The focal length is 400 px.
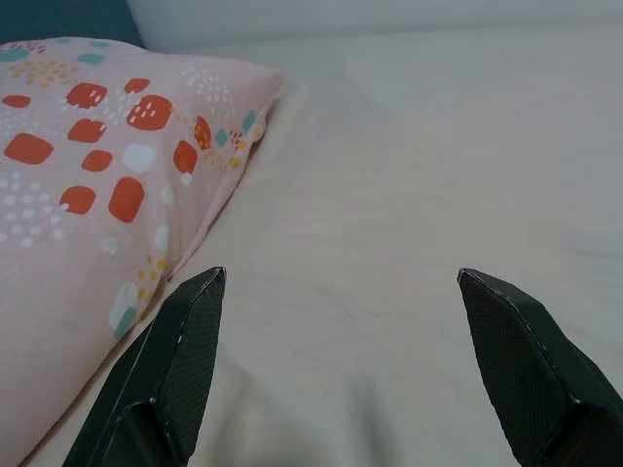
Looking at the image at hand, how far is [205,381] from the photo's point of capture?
90 mm

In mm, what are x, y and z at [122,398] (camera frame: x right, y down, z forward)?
(-32, 28, 65)

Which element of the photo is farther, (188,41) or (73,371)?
(188,41)

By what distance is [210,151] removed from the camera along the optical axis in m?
0.42

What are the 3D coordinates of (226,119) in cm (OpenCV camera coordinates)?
(-9.6, -12.4, 44.4)

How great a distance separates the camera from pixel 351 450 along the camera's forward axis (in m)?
0.23

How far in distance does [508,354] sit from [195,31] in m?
0.94

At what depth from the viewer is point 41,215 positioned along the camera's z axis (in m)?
0.29

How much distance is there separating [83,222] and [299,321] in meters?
0.18

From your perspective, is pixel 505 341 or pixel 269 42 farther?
pixel 269 42

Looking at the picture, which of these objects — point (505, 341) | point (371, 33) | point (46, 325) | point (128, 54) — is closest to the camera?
point (505, 341)

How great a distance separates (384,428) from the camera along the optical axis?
23.8cm

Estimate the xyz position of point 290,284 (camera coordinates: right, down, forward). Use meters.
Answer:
(-0.018, 0.048, 0.343)

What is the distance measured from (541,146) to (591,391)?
0.41 metres

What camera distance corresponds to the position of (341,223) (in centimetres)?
39.4

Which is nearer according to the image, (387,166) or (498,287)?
(498,287)

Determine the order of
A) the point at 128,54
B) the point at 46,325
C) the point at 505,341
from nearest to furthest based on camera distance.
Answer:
the point at 505,341 < the point at 46,325 < the point at 128,54

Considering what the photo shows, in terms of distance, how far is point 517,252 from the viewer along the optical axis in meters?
0.33

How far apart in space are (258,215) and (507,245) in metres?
0.24

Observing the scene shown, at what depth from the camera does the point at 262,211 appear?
0.43 metres

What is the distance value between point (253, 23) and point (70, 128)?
0.62 m

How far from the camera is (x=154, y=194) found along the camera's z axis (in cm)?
34.2

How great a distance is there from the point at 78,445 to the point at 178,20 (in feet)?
3.16
